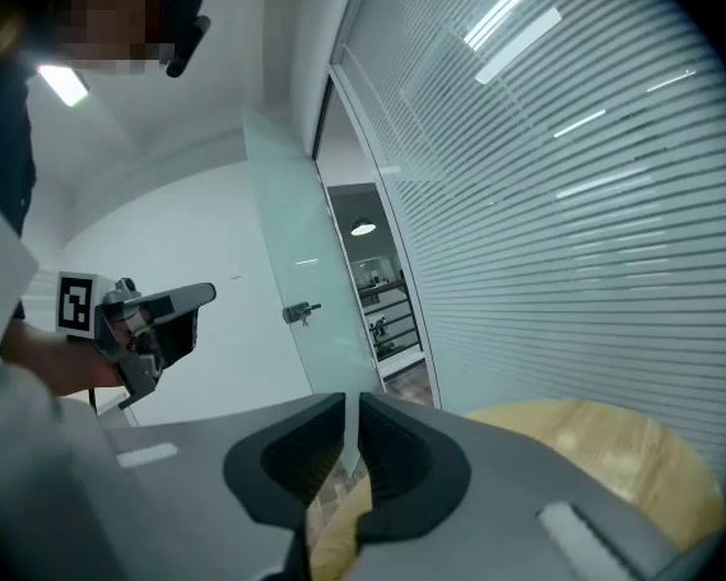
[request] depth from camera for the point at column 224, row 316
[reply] About 139.4 cm
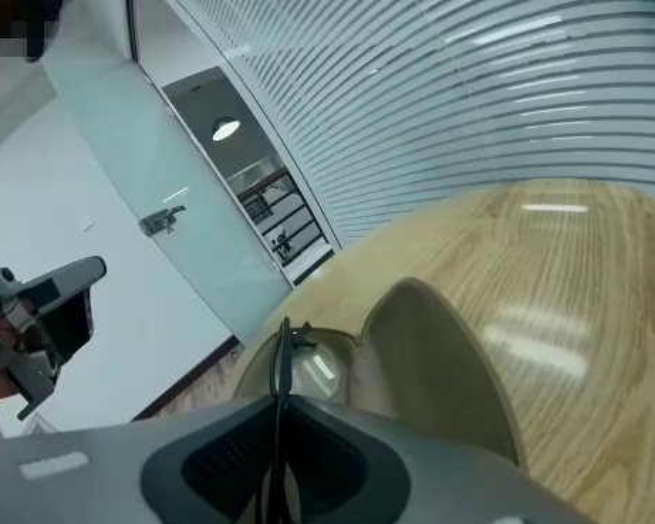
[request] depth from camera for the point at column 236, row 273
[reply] About 113.4 cm
